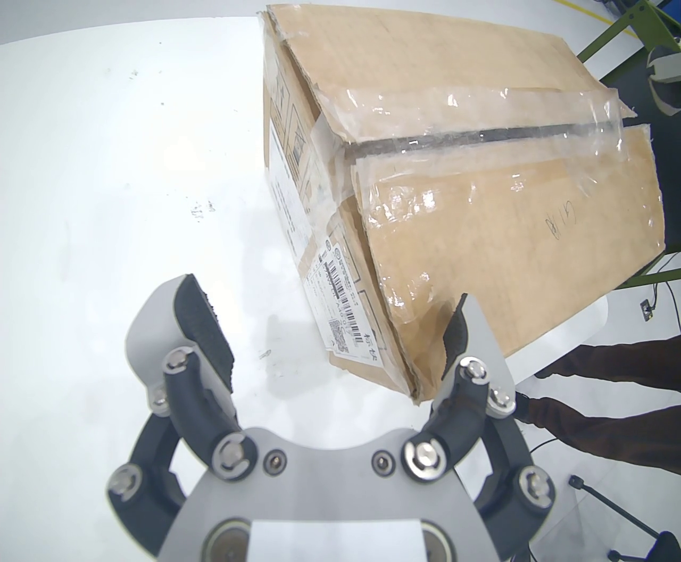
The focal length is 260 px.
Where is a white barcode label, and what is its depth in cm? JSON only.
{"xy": [339, 313], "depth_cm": 18.5}
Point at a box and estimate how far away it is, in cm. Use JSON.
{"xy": [438, 158], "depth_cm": 13.4}
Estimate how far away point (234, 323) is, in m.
0.258
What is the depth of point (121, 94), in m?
0.267
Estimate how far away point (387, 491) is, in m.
0.055
